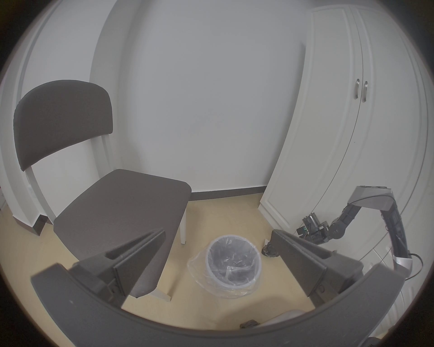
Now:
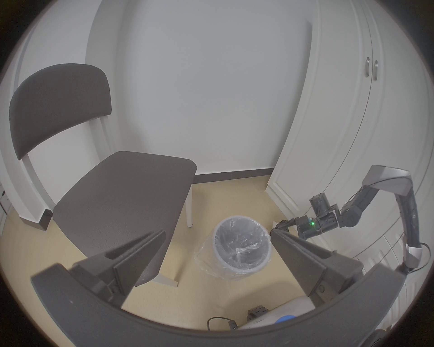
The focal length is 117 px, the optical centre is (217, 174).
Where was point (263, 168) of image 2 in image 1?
[256, 186]
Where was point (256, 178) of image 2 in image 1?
[249, 195]
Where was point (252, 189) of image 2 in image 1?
[245, 207]
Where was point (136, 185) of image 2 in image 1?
[136, 206]
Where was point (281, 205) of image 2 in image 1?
[274, 223]
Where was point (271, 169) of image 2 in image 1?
[264, 187]
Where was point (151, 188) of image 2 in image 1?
[149, 210]
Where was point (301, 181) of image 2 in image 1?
[292, 200]
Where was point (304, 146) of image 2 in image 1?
[294, 166]
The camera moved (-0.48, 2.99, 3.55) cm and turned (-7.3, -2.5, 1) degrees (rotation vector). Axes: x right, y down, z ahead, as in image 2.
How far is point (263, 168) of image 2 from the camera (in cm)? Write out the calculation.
Same point in image 1: (256, 186)
Lens distortion: small
With the camera's turn undone = (256, 186) rotated by (7.3, 2.5, -1) degrees = (262, 170)
Disparity in y = 170 − 168 = 2 px, too small to triangulate
Depth ≈ 113.1 cm
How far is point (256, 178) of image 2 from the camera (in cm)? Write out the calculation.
Same point in image 1: (249, 195)
Lens distortion: small
With the camera's turn undone = (249, 195) rotated by (7.3, 2.5, -1) degrees = (254, 179)
Disparity in x = 254 − 256 = -2 px, too small to triangulate
Depth ≈ 116.0 cm
